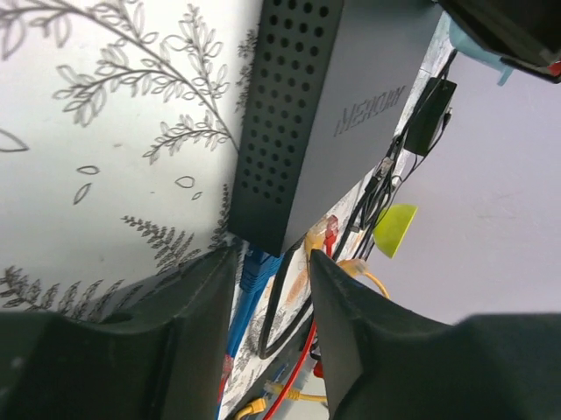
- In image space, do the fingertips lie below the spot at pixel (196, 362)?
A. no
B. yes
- A. no
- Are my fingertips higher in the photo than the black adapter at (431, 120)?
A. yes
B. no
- B. no
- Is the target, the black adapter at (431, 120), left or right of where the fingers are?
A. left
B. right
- B. right
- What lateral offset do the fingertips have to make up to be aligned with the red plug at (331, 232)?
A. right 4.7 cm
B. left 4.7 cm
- A. right 4.7 cm
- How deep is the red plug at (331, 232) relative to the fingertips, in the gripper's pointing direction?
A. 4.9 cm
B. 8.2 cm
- B. 8.2 cm
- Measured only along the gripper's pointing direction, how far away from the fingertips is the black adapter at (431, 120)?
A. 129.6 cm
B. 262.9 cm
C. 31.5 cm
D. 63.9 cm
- C. 31.5 cm
